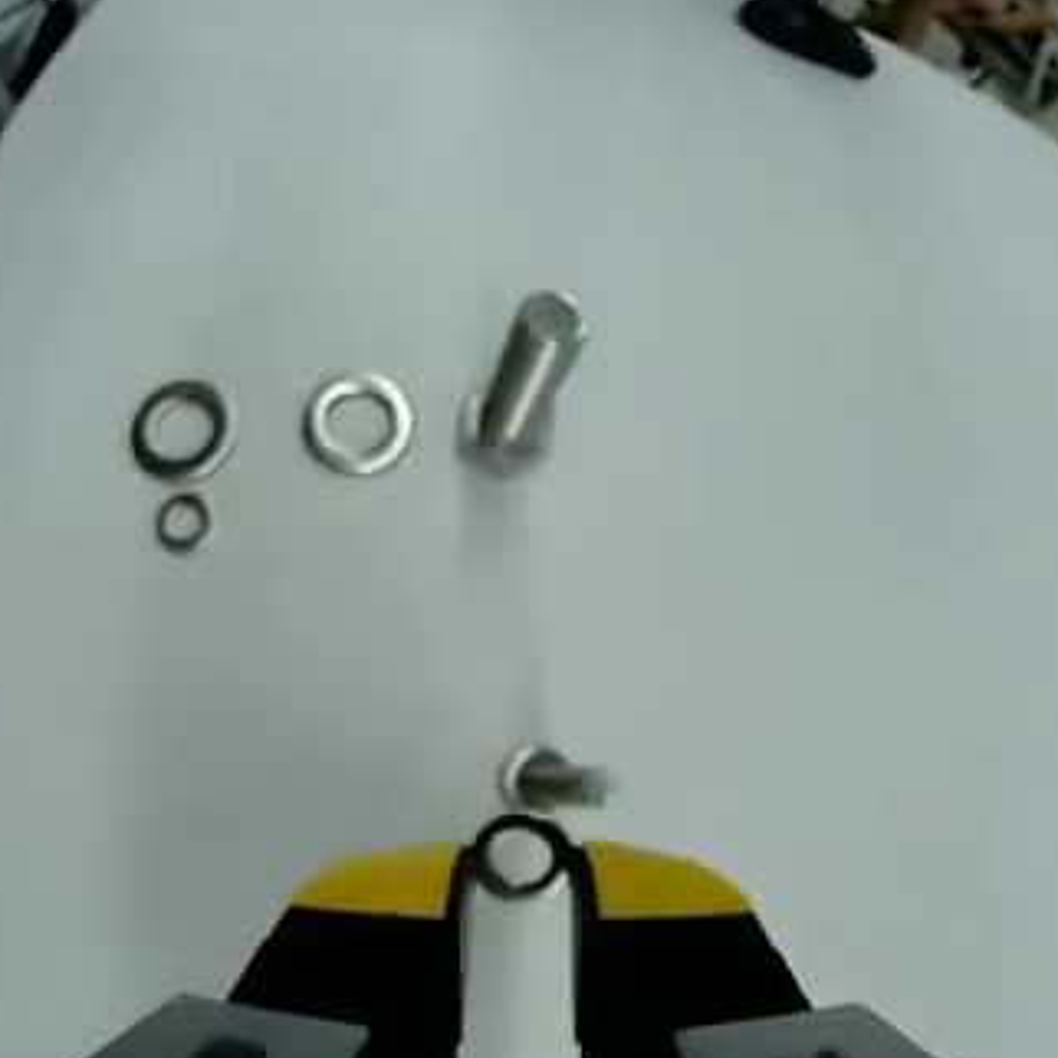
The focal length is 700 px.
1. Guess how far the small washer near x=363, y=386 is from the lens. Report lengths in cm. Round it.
22 cm
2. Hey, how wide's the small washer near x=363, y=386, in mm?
35 mm
